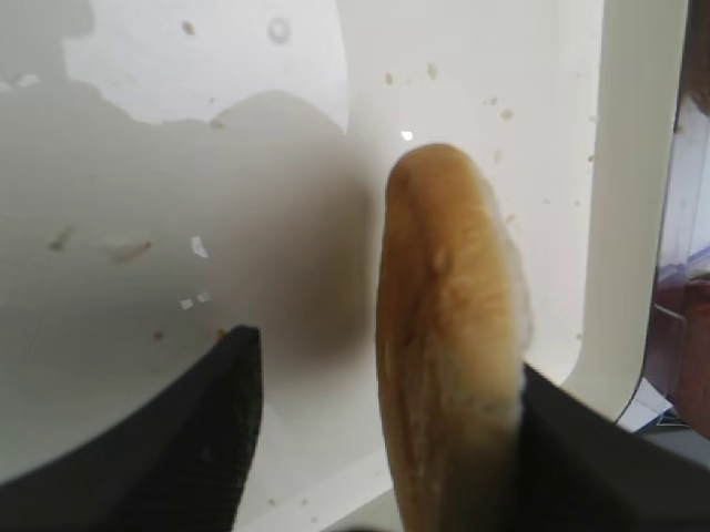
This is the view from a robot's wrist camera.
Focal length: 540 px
Query: Using depth, how far is the point at 73,437 from the point at 201,452? A rough figure will do. Write numbers in words.
Result: Eight centimetres.
Query: Estimate the camera's range to the point at 119,410. A rough figure will do. Write numbers in words.
Result: Fourteen centimetres.
Query: depth from camera for the point at 528,412
A rough figure will do. Write numbers in words.
Result: Eight centimetres.
Query: Work out how far the point at 574,110 is from the camera's viewpoint. A rough figure will do. Write numbers in words.
Result: Nineteen centimetres.
Query: What depth would a depth sensor at the camera report for the point at 598,33? A rough figure will do. Write numbers in words.
Result: Eighteen centimetres.
